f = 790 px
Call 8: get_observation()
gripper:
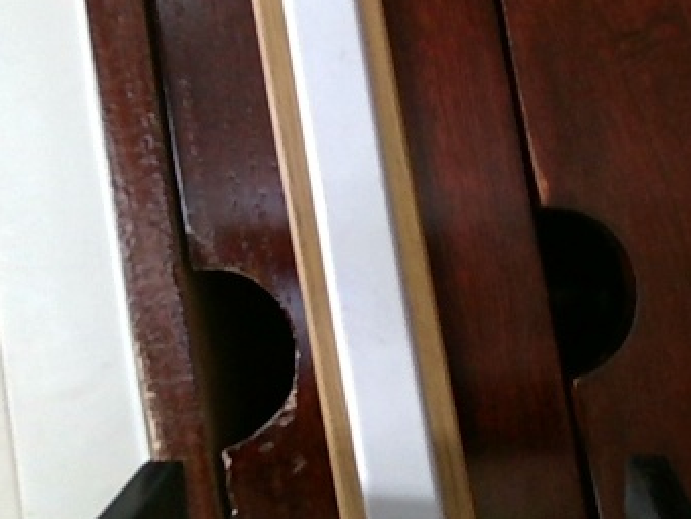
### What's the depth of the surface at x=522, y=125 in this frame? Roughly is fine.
0.18 m.

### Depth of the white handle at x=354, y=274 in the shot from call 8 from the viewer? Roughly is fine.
0.15 m.

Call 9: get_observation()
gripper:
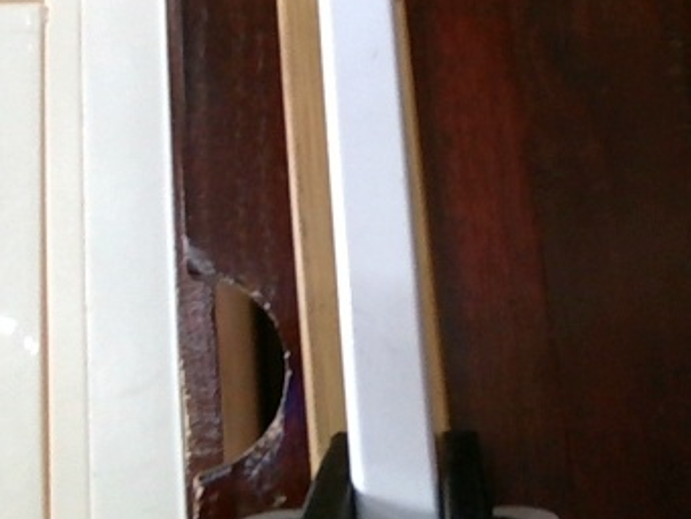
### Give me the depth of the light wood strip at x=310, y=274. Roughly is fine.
0.16 m.

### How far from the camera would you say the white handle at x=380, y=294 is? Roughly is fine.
0.14 m.

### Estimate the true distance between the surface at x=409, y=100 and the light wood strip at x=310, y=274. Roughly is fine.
0.04 m.

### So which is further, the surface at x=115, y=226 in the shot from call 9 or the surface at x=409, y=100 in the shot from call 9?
The surface at x=115, y=226 in the shot from call 9.

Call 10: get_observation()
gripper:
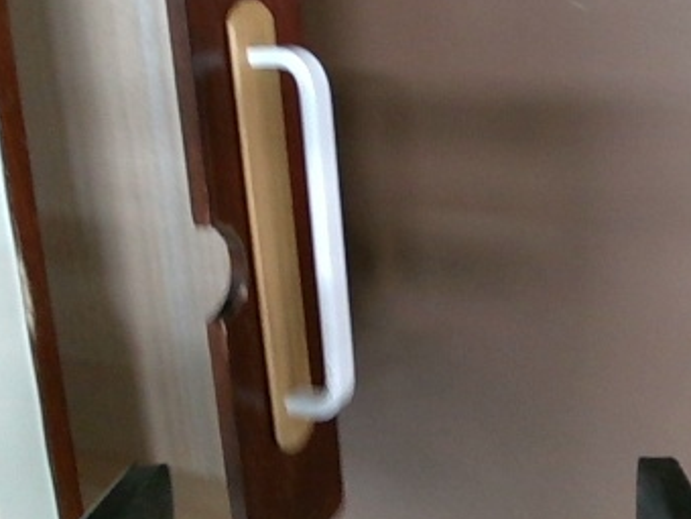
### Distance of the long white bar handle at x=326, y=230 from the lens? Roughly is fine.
0.35 m.

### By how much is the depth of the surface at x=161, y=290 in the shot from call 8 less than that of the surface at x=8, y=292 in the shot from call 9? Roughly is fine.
0.09 m.

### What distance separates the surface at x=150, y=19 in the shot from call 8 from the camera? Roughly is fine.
0.18 m.

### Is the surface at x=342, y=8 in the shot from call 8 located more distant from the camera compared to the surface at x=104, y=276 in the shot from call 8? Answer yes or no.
No.

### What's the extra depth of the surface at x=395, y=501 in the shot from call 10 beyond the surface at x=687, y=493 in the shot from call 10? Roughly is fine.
0.46 m.

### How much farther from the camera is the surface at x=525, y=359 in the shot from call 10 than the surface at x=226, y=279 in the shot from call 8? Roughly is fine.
0.30 m.

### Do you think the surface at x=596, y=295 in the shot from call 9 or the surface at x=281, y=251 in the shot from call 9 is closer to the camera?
The surface at x=281, y=251 in the shot from call 9.

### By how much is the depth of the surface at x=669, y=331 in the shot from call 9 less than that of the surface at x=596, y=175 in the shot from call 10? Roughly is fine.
0.16 m.

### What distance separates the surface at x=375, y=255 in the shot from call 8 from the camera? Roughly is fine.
0.15 m.

